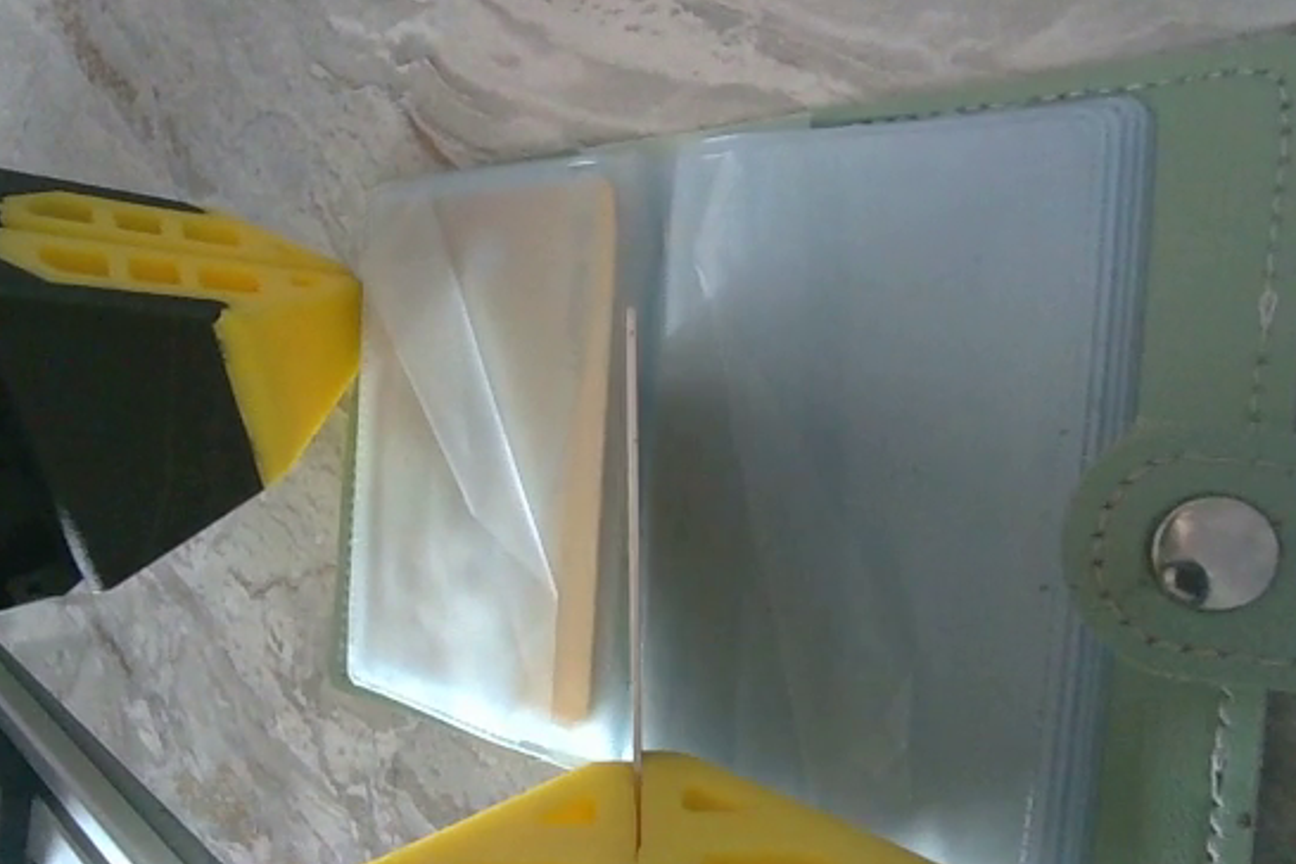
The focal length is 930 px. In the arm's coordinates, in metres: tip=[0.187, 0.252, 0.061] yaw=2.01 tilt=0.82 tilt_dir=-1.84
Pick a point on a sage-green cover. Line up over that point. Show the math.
Sage-green cover: pixel (1230, 264)
Going straight down, the gripper lands at: (830, 723)
Offset right in the picture ≈ 0.049 m
Offset up in the picture ≈ 0.055 m
Picture right, in the arm's axes = (cos(yaw), sin(yaw)) = (cos(2.01), sin(2.01)) = (-0.425, 0.905)
Picture up, in the arm's axes = (-sin(yaw), cos(yaw)) = (-0.905, -0.425)
Move = offset right × picture right + offset up × picture up = 0.049 × (-0.425, 0.905) + 0.055 × (-0.905, -0.425) = (-0.071, 0.021) m
New position = tip + move = (0.187, 0.252) + (-0.071, 0.021) = (0.116, 0.273) m
Distance to move = √((-0.071)² + 0.021²) = 0.074 m
Already lined up (within 0.02 m)? 0.074 ≥ 0.02, so no
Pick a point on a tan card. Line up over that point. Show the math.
Tan card: pixel (582, 454)
Going straight down, the gripper lands at: (830, 723)
Offset right in the picture ≈ -0.039 m
Offset up in the picture ≈ 0.038 m
Picture right, in the arm's axes = (cos(yaw), sin(yaw)) = (cos(2.01), sin(2.01)) = (-0.425, 0.905)
Picture up, in the arm's axes = (-sin(yaw), cos(yaw)) = (-0.905, -0.425)
Move = offset right × picture right + offset up × picture up = -0.039 × (-0.425, 0.905) + 0.038 × (-0.905, -0.425) = (-0.018, -0.051) m
New position = tip + move = (0.187, 0.252) + (-0.018, -0.051) = (0.169, 0.201) m
Distance to move = √((-0.018)² + (-0.051)²) = 0.054 m
Already lined up (within 0.02 m)? 0.054 ≥ 0.02, so no
